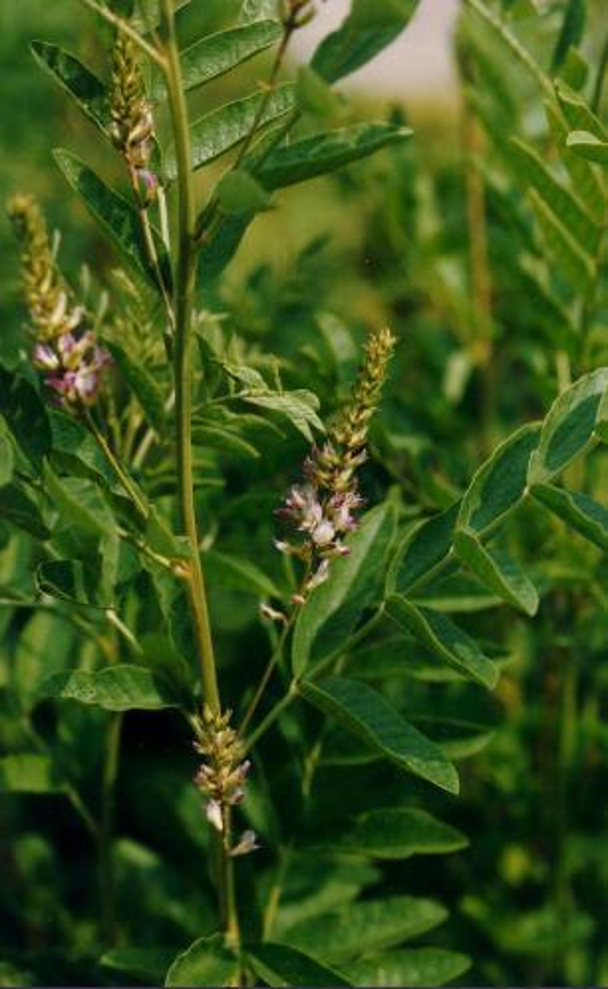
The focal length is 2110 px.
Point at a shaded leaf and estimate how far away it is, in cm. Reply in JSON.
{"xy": [344, 592], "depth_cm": 53.8}
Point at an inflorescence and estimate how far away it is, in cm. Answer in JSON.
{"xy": [336, 475], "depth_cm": 48.9}
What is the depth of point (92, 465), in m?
0.497
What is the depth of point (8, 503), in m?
0.511
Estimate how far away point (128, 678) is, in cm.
50.7
